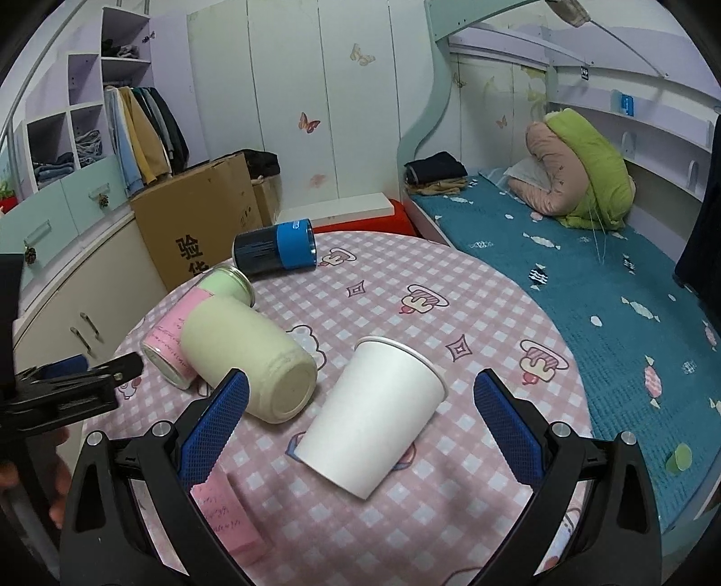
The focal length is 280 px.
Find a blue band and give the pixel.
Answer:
(297,246)

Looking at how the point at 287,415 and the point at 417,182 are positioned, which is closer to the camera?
the point at 287,415

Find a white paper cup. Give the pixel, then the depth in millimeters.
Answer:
(379, 413), 143 millimeters

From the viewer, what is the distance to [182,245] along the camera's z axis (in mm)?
933

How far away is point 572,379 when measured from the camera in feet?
0.61

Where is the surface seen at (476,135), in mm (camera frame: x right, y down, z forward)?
(741, -1009, 1456)

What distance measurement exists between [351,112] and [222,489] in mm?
1667

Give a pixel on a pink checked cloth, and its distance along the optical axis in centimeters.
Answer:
(473, 315), 27.4 centimeters

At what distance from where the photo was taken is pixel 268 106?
124.5 centimetres

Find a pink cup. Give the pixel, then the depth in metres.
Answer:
[225, 514], 0.112 metres

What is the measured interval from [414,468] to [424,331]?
13.7cm

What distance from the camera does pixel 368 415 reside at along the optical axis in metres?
0.14

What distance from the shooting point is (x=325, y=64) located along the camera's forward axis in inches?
44.90

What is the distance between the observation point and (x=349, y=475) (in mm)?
124

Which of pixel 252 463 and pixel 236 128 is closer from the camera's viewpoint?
pixel 252 463

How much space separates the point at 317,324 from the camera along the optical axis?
0.29 meters

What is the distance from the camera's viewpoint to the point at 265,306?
332mm

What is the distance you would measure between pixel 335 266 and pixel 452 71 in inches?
63.79

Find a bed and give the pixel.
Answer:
(609, 279)

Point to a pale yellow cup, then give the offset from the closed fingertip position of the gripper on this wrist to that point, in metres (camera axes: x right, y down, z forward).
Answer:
(250, 356), offset (-0.075, 0.006, 0.046)

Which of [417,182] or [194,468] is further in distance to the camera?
[417,182]

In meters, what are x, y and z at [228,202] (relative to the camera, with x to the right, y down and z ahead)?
(-0.471, -0.328, 0.885)

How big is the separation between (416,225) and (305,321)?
4.134 ft
